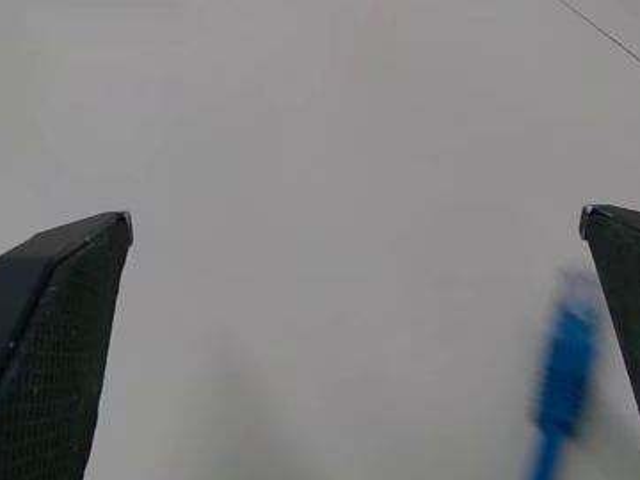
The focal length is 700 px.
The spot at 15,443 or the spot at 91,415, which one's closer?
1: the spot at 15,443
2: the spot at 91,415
1

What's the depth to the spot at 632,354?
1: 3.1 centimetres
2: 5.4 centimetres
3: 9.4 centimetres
3

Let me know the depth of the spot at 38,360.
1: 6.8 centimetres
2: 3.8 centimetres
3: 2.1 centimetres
1

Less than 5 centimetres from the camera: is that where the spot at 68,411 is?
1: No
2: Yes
1

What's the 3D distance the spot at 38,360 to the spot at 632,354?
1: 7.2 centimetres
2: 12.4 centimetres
1

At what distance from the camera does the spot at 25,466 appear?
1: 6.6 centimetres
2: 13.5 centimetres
1

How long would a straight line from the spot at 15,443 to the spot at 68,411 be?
1.2 centimetres

